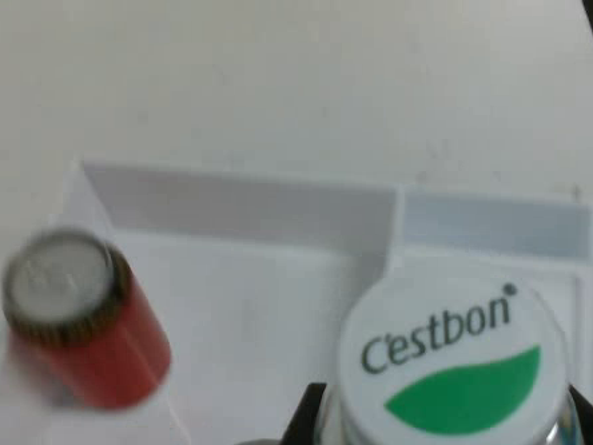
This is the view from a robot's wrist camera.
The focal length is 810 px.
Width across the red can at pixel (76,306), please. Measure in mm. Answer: 60
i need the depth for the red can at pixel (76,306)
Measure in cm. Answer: 36.9
